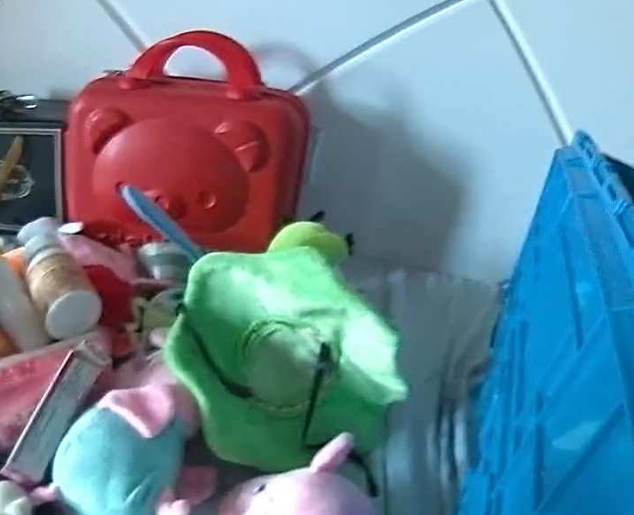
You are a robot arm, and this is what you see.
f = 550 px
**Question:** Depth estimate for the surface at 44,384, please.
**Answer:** around 14.7 inches

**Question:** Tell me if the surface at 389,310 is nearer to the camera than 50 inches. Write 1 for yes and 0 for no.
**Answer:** 1

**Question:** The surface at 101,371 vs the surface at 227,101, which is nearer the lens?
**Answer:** the surface at 101,371

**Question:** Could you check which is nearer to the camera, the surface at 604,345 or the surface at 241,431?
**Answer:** the surface at 604,345

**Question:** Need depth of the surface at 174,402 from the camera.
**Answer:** around 15.3 inches

